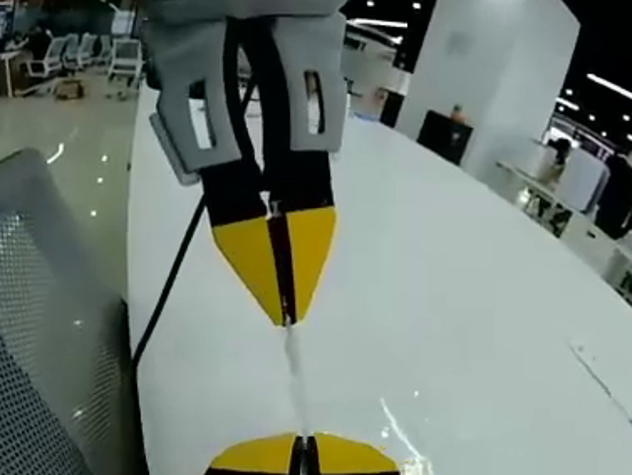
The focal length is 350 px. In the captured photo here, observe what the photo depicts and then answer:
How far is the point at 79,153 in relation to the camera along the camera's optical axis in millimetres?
2328

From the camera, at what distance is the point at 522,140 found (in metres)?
2.354

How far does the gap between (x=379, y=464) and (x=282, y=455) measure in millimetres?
27

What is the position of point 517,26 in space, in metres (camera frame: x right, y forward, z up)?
(1.499, 1.979, 1.596)

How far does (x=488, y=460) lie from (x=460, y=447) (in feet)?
0.108

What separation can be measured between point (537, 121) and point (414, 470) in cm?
303.9

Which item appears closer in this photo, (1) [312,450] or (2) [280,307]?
(1) [312,450]

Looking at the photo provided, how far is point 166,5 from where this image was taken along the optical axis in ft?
0.317

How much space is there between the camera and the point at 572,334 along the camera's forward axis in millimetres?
480

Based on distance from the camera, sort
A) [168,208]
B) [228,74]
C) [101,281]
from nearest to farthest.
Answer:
[228,74] < [101,281] < [168,208]

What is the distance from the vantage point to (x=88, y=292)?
24.3 cm

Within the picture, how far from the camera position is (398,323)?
1.243ft

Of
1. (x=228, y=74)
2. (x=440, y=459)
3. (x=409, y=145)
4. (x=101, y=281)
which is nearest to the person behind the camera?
(x=228, y=74)

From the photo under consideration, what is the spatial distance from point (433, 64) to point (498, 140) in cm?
86.5

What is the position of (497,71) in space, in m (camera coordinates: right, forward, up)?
(1.353, 2.193, 1.258)

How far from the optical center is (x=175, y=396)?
222 millimetres

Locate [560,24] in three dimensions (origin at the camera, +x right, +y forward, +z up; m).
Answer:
(2.025, 2.007, 1.800)

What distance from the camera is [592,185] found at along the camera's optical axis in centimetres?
178.6

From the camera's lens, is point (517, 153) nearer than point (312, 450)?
No

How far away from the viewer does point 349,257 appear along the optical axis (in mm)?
470

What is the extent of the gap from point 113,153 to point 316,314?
275.6 cm

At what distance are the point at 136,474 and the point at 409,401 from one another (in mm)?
229
